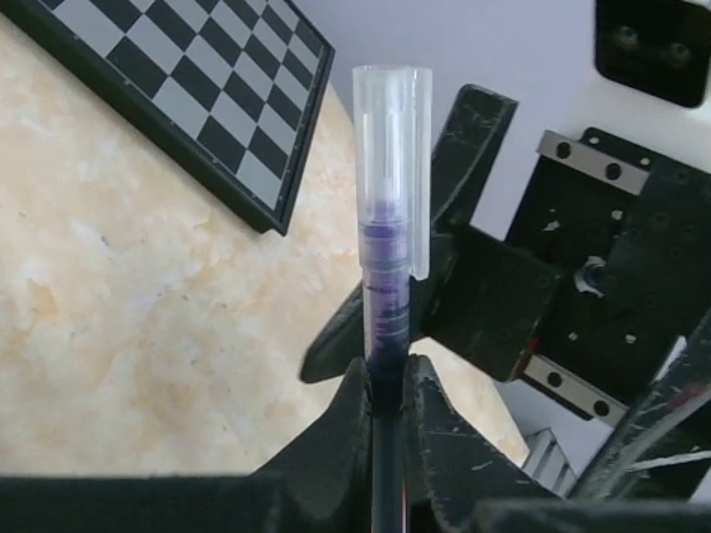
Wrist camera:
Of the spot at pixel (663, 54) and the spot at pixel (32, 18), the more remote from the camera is the spot at pixel (32, 18).
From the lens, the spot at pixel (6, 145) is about 14 inches away.
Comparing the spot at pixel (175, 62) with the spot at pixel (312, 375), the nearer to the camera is the spot at pixel (312, 375).
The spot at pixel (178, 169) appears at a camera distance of 17 inches.
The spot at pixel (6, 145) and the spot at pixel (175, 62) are 6 inches apart.
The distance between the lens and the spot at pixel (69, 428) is 12 inches.
